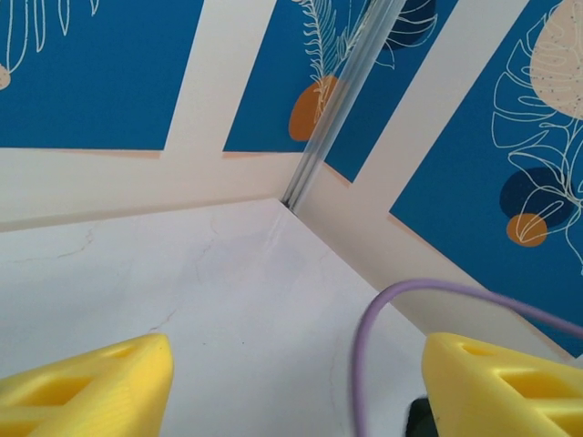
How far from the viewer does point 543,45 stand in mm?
583

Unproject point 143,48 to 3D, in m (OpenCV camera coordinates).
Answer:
(-0.197, -0.225, 0.472)

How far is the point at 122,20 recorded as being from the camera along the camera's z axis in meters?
0.44

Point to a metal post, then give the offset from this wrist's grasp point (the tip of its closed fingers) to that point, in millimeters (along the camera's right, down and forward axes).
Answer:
(342,99), offset (112, -303, 719)

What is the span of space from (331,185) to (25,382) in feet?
2.75

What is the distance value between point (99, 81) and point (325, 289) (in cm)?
49.8

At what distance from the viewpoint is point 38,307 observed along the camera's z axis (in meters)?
0.42

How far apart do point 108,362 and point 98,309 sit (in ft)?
1.44

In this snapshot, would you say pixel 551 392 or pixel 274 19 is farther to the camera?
pixel 274 19

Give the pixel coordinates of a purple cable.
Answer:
[358,357]

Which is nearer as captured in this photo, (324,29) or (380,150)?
(324,29)

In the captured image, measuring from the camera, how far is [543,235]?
0.61 m

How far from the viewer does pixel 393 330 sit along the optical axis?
67.0 cm

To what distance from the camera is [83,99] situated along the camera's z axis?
46.0 cm

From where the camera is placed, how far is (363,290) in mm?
733

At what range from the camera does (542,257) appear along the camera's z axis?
619 mm

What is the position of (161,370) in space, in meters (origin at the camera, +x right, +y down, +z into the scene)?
(-0.032, 0.038, 0.088)

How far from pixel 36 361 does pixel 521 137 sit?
30.29 inches

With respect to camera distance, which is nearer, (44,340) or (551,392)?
(551,392)
